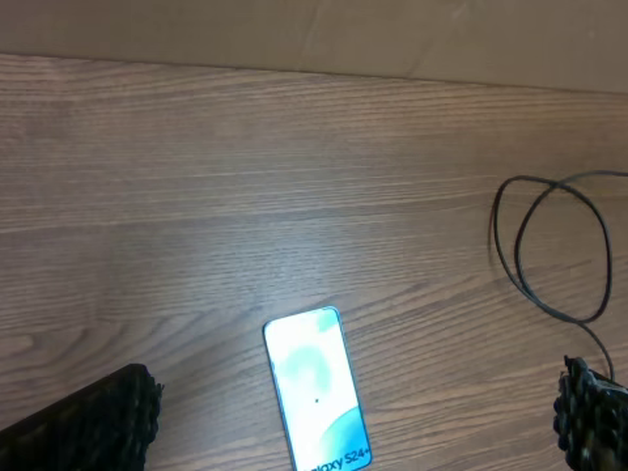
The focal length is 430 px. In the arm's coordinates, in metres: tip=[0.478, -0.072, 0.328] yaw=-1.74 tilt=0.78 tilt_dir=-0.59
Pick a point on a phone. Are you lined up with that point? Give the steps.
Phone: at (319, 391)
Going straight down, the gripper lands at: (227, 352)
Offset right in the image ≈ 0.087 m
Offset up in the image ≈ -0.036 m
Image right, in the arm's axes = (cos(yaw), sin(yaw)) = (cos(-1.74), sin(-1.74)) = (-0.168, -0.986)
Image up, in the arm's axes = (-sin(yaw), cos(yaw)) = (0.986, -0.168)
Move = offset right × image right + offset up × image up = 0.087 × (-0.168, -0.986) + (-0.036) × (0.986, -0.168) = (-0.050, -0.080) m
New position = tip + move = (0.478, -0.072) + (-0.050, -0.080) = (0.428, -0.152) m
Length of the move = √((-0.050)² + (-0.080)²) = 0.094 m
Lined up (within 0.02 m)? 0.094 ≥ 0.02, so no
